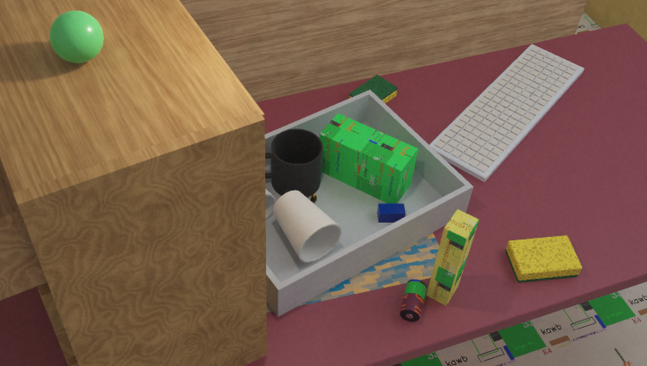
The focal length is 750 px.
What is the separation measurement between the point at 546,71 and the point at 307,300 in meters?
0.781

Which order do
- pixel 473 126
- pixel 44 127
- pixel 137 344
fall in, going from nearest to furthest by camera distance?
pixel 44 127 < pixel 137 344 < pixel 473 126

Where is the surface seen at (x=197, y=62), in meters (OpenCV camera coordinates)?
(-0.143, -0.136, 0.851)

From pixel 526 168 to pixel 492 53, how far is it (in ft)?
1.162

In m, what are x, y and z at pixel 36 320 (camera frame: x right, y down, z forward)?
(-0.449, 0.214, 1.177)

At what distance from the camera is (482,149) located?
1459 millimetres

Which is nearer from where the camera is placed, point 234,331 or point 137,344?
point 137,344

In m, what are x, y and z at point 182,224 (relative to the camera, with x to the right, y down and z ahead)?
(-0.157, 0.047, 0.842)

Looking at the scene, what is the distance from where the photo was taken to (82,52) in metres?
0.810

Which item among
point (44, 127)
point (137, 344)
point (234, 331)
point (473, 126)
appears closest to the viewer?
point (44, 127)

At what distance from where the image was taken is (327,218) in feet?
4.059

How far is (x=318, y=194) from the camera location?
137.7 centimetres

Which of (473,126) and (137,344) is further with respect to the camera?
(473,126)

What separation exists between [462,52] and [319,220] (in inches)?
33.77

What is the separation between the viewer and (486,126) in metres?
1.505

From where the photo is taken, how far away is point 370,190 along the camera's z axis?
4.497 feet

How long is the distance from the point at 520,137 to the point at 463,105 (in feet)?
0.472

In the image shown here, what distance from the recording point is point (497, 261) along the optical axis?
129.9 centimetres

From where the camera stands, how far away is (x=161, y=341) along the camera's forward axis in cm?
98.0

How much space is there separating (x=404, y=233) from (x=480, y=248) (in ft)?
0.480

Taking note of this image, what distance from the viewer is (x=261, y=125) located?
79.6 centimetres

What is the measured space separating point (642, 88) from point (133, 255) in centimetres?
123.8
